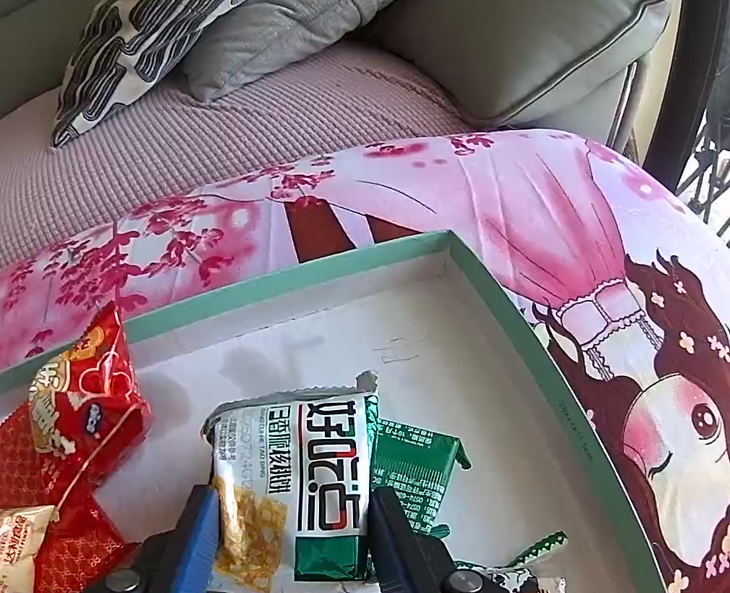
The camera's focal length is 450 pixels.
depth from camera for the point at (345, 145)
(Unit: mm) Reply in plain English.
About 352 millimetres from the camera.
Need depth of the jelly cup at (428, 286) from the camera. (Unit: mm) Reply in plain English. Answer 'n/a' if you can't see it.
n/a
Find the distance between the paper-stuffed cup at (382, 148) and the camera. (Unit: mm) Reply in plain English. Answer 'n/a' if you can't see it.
n/a
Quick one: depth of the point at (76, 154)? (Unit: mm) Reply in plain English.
It's roughly 345 millimetres from the lens.
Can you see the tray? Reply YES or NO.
YES
